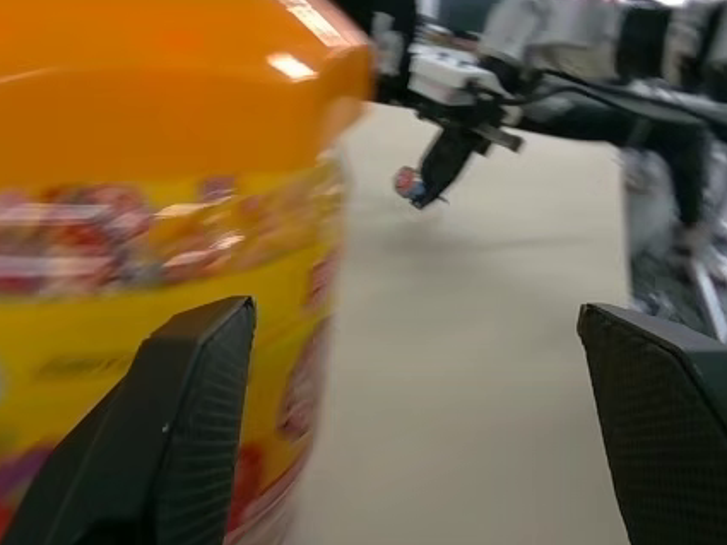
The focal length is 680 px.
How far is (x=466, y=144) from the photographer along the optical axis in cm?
50.6

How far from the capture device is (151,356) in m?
0.075

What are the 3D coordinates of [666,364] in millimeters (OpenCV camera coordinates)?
(35, 11, 77)

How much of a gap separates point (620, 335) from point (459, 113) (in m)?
0.417

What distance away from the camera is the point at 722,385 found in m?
0.070

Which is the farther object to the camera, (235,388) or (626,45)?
(626,45)

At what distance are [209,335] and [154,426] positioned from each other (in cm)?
1.8

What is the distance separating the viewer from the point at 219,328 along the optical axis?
8.5 cm

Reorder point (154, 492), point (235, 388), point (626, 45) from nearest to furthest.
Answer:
point (154, 492) → point (235, 388) → point (626, 45)

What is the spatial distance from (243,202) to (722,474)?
3.66 inches

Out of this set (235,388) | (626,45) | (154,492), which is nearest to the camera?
(154,492)

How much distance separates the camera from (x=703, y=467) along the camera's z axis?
2.66 inches

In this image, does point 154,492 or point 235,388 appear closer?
point 154,492

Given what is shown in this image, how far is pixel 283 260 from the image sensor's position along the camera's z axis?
0.454ft

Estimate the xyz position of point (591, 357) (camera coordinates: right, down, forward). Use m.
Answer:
(0.035, 0.013, 0.105)

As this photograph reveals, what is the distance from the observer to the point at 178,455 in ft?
0.213

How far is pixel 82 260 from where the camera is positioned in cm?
11.4

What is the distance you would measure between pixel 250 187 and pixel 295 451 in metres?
0.077

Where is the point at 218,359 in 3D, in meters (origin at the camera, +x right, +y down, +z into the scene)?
(-0.018, 0.011, 0.083)

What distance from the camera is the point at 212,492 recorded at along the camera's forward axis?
0.076 m

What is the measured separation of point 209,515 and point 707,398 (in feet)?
0.179

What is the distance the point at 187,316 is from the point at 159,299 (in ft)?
0.102
